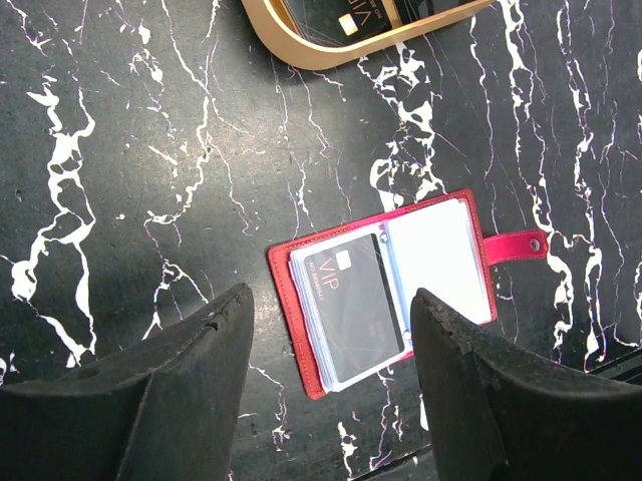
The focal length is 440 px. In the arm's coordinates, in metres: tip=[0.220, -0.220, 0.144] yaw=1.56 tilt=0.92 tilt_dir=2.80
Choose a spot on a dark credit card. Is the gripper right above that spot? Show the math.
Dark credit card: pixel (346, 273)
Where the gripper would land: (252, 268)
Error right in the picture ≈ 0.057 m
Error up in the picture ≈ -0.003 m
Picture right, in the arm's axes = (cos(yaw), sin(yaw)) = (cos(1.56), sin(1.56)) = (0.011, 1.000)
Picture up, in the arm's axes = (-sin(yaw), cos(yaw)) = (-1.000, 0.011)
Move = error right × picture right + error up × picture up = 0.057 × (0.011, 1.000) + (-0.003) × (-1.000, 0.011) = (0.004, 0.057) m
Target = tip + move = (0.220, -0.220) + (0.004, 0.057) = (0.224, -0.163) m
Length of the move = √(0.004² + 0.057²) = 0.057 m
Lined up (within 0.02 m)? 0.057 ≥ 0.02, so no
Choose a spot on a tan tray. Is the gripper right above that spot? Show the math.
Tan tray: pixel (299, 52)
Where the gripper would land: (252, 268)
Error right in the picture ≈ 0.019 m
Error up in the picture ≈ 0.123 m
Picture right, in the arm's axes = (cos(yaw), sin(yaw)) = (cos(1.56), sin(1.56)) = (0.011, 1.000)
Picture up, in the arm's axes = (-sin(yaw), cos(yaw)) = (-1.000, 0.011)
Move = error right × picture right + error up × picture up = 0.019 × (0.011, 1.000) + 0.123 × (-1.000, 0.011) = (-0.123, 0.020) m
Target = tip + move = (0.220, -0.220) + (-0.123, 0.020) = (0.097, -0.200) m
Length of the move = √((-0.123)² + 0.020²) = 0.125 m
Lined up (within 0.02 m)? 0.125 ≥ 0.02, so no
